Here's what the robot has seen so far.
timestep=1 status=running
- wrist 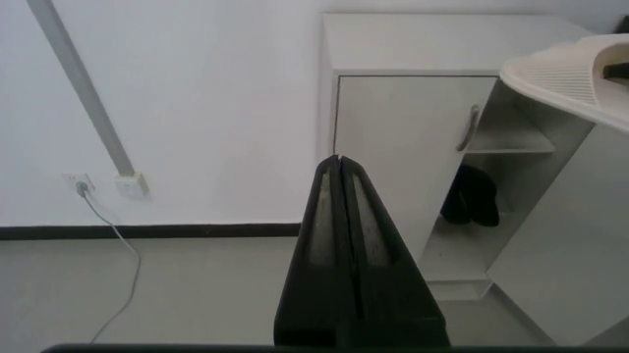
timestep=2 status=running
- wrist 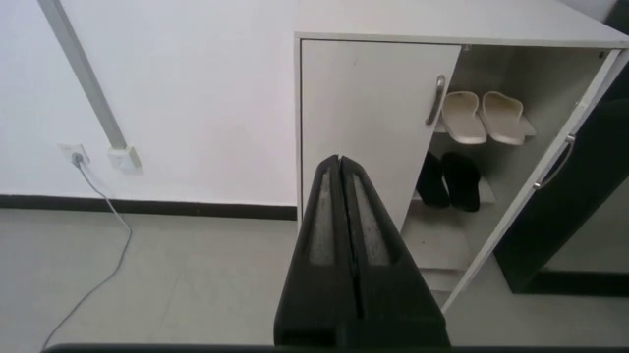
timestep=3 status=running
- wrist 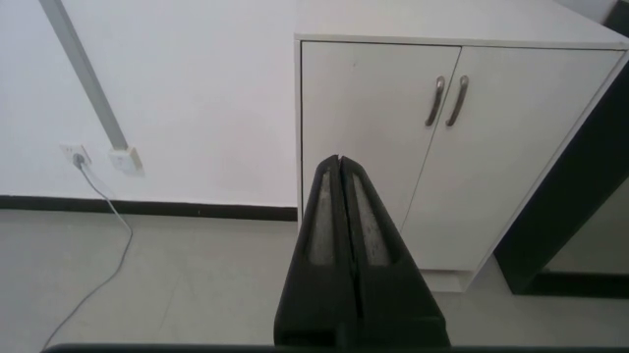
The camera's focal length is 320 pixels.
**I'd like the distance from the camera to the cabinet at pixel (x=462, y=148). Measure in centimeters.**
53.2 cm

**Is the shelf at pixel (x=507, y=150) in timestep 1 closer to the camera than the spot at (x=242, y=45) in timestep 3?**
yes

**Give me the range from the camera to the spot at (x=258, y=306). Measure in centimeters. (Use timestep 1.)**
86.1 cm

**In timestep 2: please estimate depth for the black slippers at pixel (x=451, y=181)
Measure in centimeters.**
73.1 cm

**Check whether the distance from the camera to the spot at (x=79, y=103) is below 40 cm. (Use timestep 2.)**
no

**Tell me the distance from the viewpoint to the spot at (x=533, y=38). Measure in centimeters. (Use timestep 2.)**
41.2 cm

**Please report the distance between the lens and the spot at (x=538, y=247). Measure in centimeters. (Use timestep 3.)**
74.2 cm

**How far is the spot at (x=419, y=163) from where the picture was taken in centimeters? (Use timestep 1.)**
51.4 cm

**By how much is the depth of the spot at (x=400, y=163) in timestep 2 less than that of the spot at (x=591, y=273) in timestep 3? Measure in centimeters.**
27.7 cm

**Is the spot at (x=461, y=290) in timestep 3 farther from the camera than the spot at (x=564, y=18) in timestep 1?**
yes

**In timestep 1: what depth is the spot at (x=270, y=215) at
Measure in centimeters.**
95.7 cm

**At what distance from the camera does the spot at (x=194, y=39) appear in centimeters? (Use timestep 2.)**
66.2 cm

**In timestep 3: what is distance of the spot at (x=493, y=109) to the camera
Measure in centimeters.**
48.2 cm

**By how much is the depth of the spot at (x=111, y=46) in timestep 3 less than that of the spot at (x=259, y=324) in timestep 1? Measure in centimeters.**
15.2 cm

